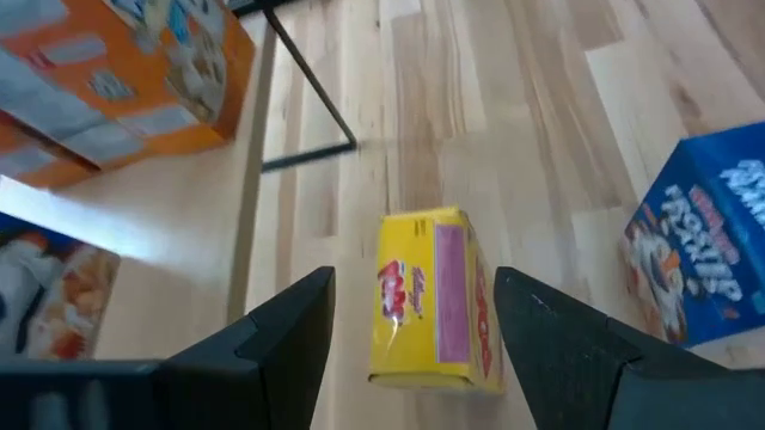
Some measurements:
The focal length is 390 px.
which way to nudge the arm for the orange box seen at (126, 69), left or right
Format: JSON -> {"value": "left"}
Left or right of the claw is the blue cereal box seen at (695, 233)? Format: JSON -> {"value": "right"}
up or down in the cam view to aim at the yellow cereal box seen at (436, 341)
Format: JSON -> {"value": "down"}
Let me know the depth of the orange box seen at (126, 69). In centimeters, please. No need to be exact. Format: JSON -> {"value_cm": 15}
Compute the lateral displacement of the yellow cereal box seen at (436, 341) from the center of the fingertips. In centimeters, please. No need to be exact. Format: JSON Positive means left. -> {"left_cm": -1}
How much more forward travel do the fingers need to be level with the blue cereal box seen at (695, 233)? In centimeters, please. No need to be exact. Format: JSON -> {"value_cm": 5}
